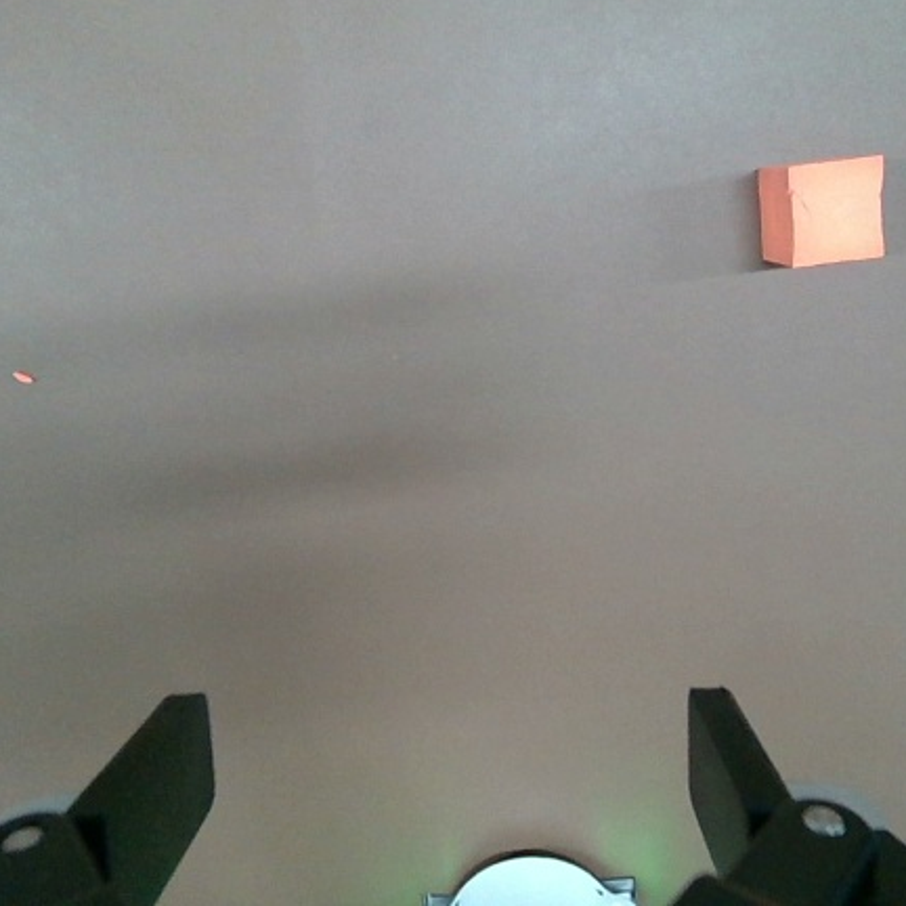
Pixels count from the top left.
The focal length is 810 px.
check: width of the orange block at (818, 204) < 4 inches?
yes
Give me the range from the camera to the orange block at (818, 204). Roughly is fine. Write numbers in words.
nineteen inches
